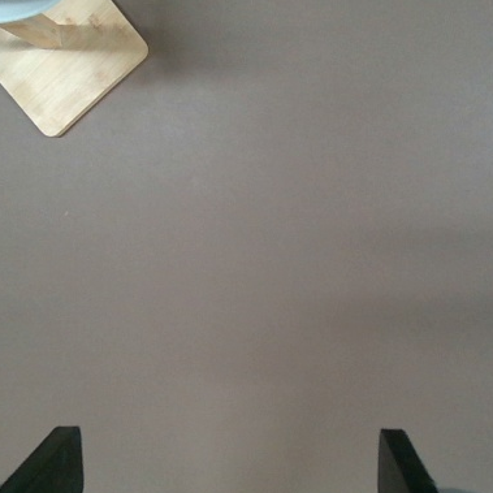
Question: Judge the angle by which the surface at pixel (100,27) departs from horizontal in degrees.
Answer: 1 deg

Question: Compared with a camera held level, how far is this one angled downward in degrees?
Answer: 81 deg

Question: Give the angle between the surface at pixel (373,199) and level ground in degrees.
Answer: 0 deg

